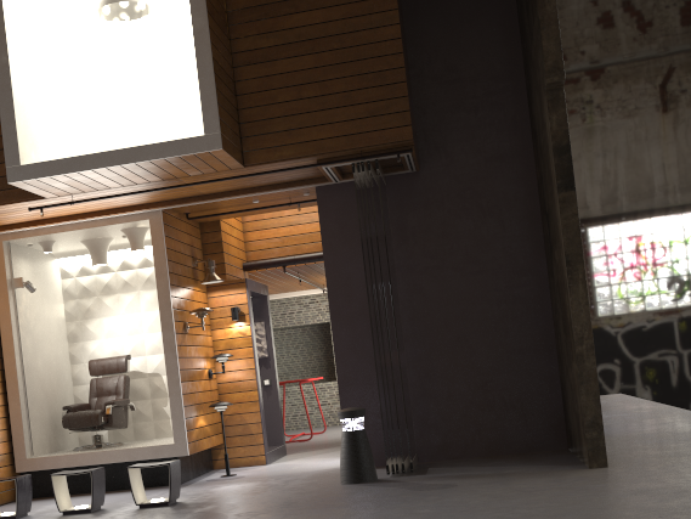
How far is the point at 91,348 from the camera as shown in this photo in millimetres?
13320

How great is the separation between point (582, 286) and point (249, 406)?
205 inches

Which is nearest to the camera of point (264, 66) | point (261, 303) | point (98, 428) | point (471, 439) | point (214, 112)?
point (214, 112)

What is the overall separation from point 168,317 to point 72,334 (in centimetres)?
240

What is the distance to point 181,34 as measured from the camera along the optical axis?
11.3m

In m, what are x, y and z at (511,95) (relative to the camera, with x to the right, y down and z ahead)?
(1.68, -1.66, 11.48)

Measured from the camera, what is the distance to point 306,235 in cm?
1462

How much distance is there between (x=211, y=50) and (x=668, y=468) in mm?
5137

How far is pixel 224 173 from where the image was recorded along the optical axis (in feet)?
34.2

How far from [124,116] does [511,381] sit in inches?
192

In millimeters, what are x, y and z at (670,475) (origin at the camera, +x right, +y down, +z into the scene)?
(2409, 1611, 8140)

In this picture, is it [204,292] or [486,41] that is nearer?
[486,41]

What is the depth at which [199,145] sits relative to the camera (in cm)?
939

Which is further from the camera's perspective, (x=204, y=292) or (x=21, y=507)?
(x=204, y=292)

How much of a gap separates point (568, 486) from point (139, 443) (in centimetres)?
599

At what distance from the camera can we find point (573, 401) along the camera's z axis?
9.87 m

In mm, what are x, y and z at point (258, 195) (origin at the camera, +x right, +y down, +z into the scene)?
(-961, -703, 11886)

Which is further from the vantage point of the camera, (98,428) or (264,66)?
(98,428)

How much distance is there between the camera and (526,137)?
1142 cm

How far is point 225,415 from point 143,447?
183 cm

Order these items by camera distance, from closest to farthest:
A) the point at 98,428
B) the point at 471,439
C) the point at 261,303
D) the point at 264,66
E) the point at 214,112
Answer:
the point at 214,112 → the point at 264,66 → the point at 471,439 → the point at 98,428 → the point at 261,303

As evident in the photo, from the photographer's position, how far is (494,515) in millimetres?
6985

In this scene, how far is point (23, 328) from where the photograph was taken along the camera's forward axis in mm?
12043
